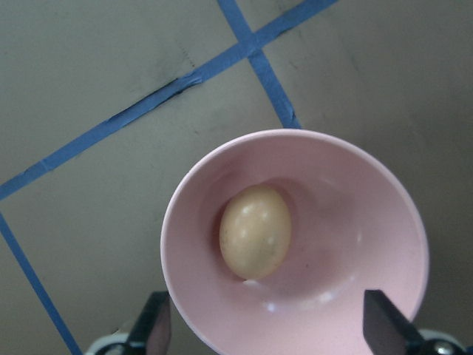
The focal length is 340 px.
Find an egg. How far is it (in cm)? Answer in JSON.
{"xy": [255, 225], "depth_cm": 19.6}
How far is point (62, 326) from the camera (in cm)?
27.9
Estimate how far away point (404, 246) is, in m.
0.172
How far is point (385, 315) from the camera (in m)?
0.125
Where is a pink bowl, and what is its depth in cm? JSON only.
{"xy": [358, 234], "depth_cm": 20.3}
